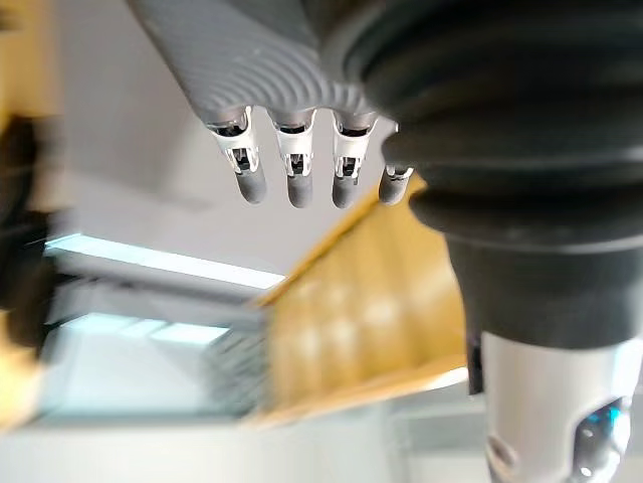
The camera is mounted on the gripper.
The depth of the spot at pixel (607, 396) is 55 millimetres.
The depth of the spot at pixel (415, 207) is 68 millimetres.
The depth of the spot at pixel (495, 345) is 60 millimetres.
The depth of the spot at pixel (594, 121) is 41 millimetres.
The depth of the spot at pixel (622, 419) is 57 millimetres.
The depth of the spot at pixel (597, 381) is 54 millimetres.
